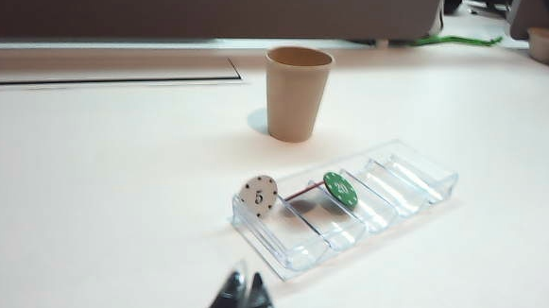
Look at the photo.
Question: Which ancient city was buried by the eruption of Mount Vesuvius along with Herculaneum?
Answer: Pompeii was buried along with Herculaneum in AD 79.

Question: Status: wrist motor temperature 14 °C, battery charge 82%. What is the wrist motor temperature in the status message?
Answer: The wrist motor temperature is 14 °C.

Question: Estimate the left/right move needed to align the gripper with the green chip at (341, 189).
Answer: Right by 5.6 centimeters

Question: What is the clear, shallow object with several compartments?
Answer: It is a clear plastic chip tray.

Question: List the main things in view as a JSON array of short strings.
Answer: ["tan cup", "clear plastic tray", "white chip", "green chip", "white surface"]

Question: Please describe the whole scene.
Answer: A clear plastic tray holding a few poker chips sits on a white surface, with a plain tan cup standing behind it. The background is blurry, with a large greyish-brown shape along the top and something green toward the right. Dark tips, probably part of the gripper, show at the bottom edge.

